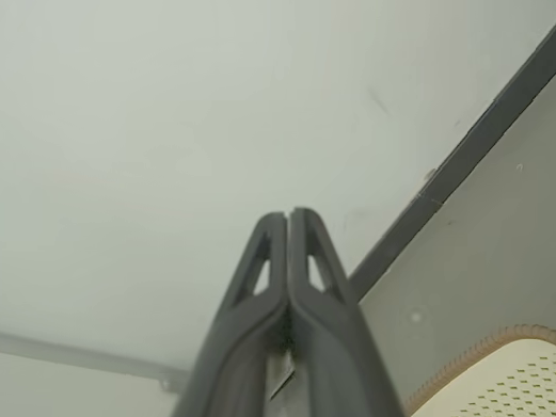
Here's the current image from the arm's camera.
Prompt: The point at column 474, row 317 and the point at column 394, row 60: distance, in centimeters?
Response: 32.2cm

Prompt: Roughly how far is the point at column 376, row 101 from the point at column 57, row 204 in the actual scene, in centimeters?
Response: 42.4cm

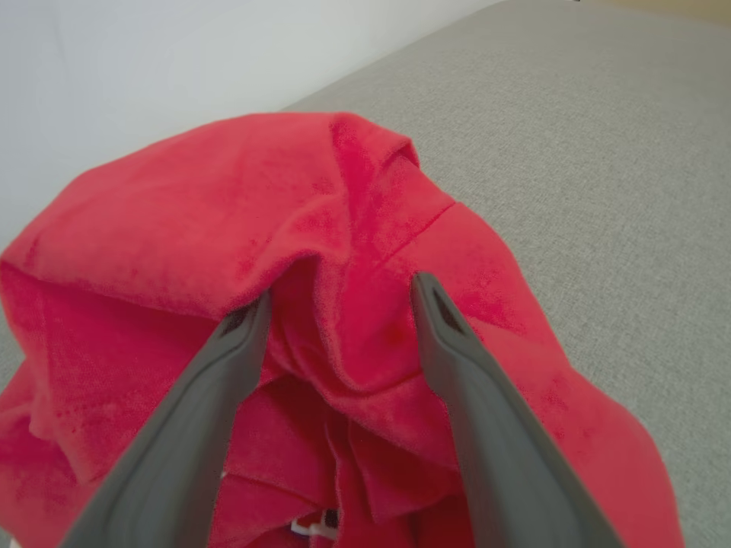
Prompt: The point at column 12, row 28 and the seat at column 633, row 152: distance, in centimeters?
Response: 48.5cm

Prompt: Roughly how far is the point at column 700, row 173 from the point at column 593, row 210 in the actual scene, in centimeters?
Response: 8.4cm

